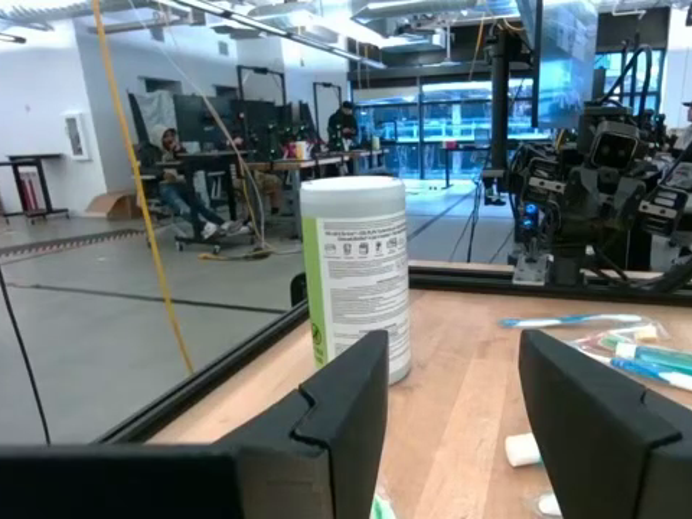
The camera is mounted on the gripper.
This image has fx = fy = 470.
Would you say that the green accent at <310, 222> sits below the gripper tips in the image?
no
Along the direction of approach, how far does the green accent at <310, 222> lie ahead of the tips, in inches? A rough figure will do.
13in
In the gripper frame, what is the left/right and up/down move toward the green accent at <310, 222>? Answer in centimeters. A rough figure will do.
left 11cm, down 6cm
